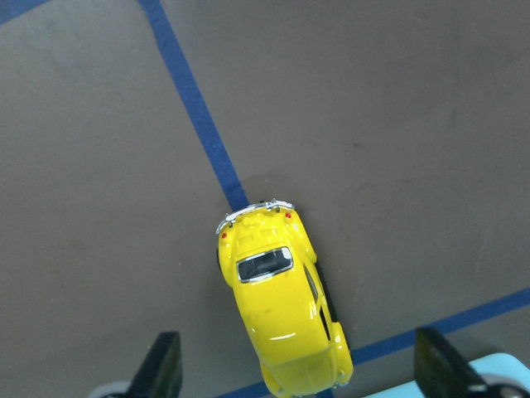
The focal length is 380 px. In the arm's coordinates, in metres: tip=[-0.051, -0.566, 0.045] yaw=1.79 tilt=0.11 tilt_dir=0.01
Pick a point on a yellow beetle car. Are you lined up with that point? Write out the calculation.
Yellow beetle car: pixel (279, 303)
Going straight down, the gripper lands at: (294, 323)
Error right in the picture: about -0.006 m
Error up in the picture: about 0.009 m
Picture right, in the arm's axes = (cos(yaw), sin(yaw)) = (cos(1.79), sin(1.79)) = (-0.217, 0.976)
Picture up, in the arm's axes = (-sin(yaw), cos(yaw)) = (-0.976, -0.217)
Move = error right * picture right + error up * picture up = -0.006 * (-0.217, 0.976) + 0.009 * (-0.976, -0.217) = (-0.007, -0.008) m
New position = tip + move = (-0.051, -0.566) + (-0.007, -0.008) = (-0.058, -0.574) m
Length of the move = sqrt((-0.007)^2 + (-0.008)^2) = 0.011 m
Lined up (within 0.02 m)? 0.011 < 0.02, so yes
